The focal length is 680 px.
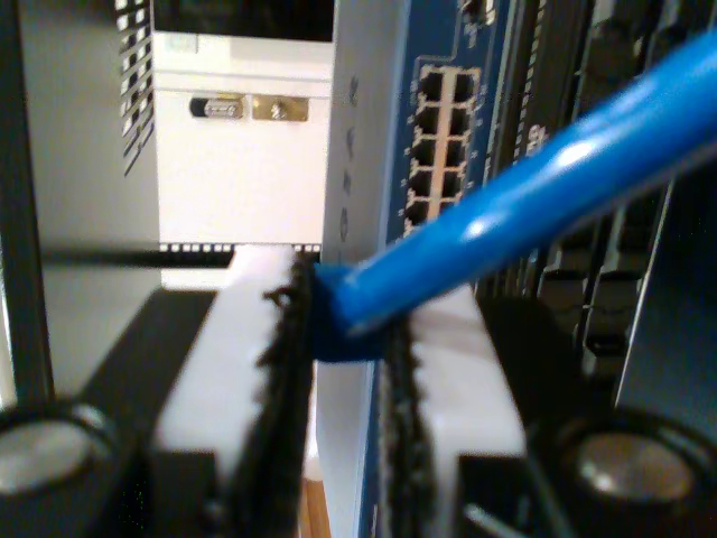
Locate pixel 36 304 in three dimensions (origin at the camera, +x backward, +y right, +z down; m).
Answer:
(-0.297, -0.143, 0.016)

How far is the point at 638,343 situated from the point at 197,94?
2.609 meters

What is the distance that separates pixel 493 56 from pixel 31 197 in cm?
20.3

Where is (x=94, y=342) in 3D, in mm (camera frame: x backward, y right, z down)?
(-404, -160, 45)

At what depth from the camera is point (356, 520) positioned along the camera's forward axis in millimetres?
368

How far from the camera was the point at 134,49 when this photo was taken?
53.6 centimetres

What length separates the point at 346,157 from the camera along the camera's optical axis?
0.424 metres

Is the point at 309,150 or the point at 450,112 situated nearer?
the point at 450,112

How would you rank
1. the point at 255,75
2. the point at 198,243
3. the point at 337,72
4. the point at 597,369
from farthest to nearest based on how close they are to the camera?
the point at 255,75 > the point at 198,243 > the point at 337,72 > the point at 597,369

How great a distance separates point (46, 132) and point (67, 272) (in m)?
0.073

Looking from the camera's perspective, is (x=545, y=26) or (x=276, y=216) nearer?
(x=545, y=26)

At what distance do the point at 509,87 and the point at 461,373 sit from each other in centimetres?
23.9

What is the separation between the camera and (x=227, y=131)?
9.127 feet

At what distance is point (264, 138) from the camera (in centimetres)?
282.4

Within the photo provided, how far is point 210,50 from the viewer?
2.688 metres

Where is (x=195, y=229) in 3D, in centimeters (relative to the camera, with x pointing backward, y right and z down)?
(-280.4, -70.2, -15.4)

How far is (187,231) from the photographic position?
2799 millimetres

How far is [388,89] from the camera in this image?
30.6 cm

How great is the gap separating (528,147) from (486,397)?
24.7cm

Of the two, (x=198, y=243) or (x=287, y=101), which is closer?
(x=198, y=243)

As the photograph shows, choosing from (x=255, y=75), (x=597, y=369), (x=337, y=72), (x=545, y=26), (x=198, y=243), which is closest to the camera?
(x=545, y=26)

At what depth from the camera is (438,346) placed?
79 millimetres

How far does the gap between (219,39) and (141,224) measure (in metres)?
2.297
